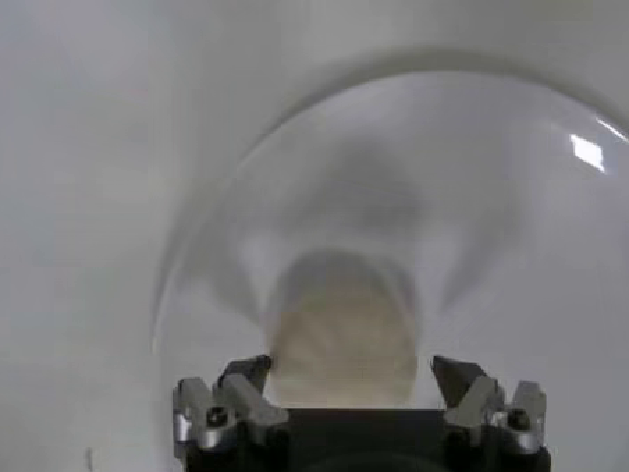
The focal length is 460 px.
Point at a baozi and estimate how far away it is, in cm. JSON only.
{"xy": [343, 327], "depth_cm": 25.6}
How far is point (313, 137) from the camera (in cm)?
23.7
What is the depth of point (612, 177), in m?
0.26
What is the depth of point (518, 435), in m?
0.14
